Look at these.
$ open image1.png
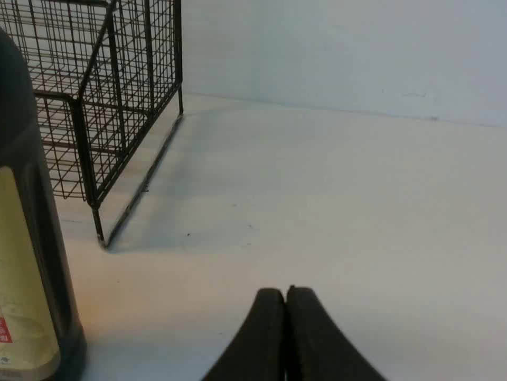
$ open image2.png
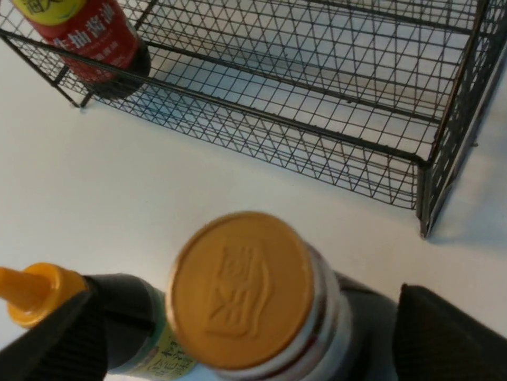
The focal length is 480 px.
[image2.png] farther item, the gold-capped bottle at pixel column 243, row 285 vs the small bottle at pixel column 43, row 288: small bottle
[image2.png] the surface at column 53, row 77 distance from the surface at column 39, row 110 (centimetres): 5.1
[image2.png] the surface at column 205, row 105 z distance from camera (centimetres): 46.5
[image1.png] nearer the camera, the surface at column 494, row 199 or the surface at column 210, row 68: surface at column 494, row 199
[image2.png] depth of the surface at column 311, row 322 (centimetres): 9.5
